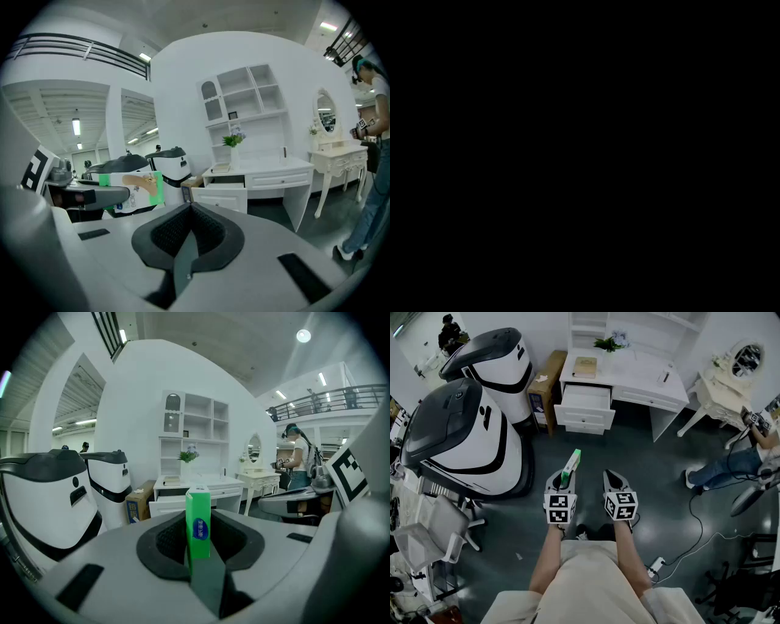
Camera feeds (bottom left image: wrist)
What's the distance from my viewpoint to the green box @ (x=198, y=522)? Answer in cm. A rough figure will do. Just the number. 8
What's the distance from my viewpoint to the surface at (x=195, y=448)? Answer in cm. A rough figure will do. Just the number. 89
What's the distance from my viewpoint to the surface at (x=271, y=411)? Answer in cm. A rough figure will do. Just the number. 217
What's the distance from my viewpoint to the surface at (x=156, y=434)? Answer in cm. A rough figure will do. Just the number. 125
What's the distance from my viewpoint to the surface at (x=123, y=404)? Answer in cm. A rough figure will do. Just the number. 103
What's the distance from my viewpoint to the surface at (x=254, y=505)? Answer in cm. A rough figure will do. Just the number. 188
